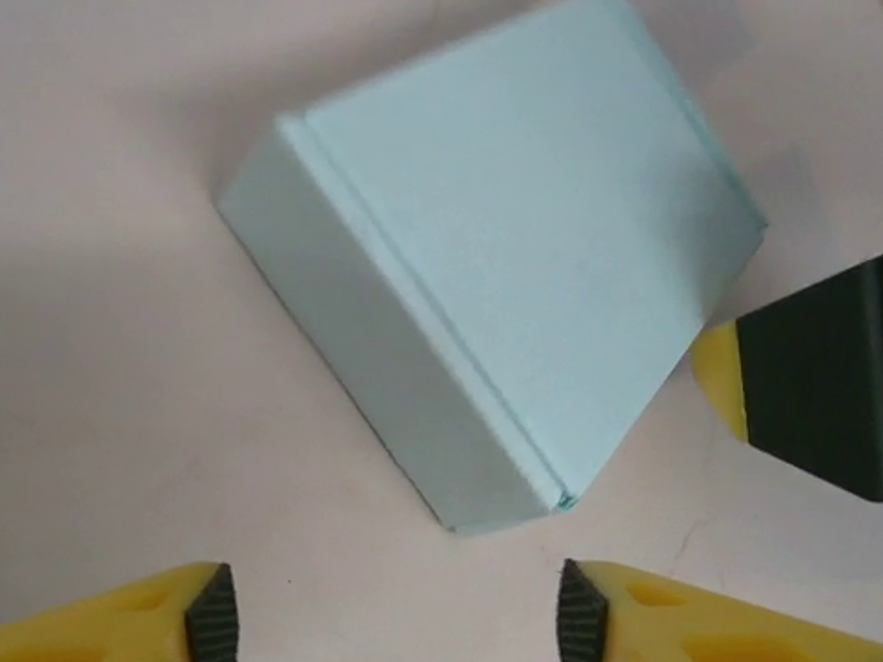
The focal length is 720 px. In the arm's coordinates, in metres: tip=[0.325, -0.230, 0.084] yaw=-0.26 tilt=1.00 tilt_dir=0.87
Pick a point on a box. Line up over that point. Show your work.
Box: at (497, 262)
Spot straight below the gripper: (212, 617)
Gap right in the picture: about 0.044 m
Gap up in the picture: about 0.074 m
Picture right, in the arm's axes = (cos(yaw), sin(yaw)) = (cos(-0.26), sin(-0.26)) = (0.966, -0.257)
Picture up, in the arm's axes = (-sin(yaw), cos(yaw)) = (0.257, 0.966)
Move = gap right * picture right + gap up * picture up = 0.044 * (0.966, -0.257) + 0.074 * (0.257, 0.966) = (0.062, 0.060) m
Target = tip + move = (0.325, -0.230) + (0.062, 0.060) = (0.387, -0.170) m
Length of the move = sqrt(0.062^2 + 0.060^2) = 0.086 m
Lined up before moving (within 0.02 m)? 0.086 >= 0.02, so no
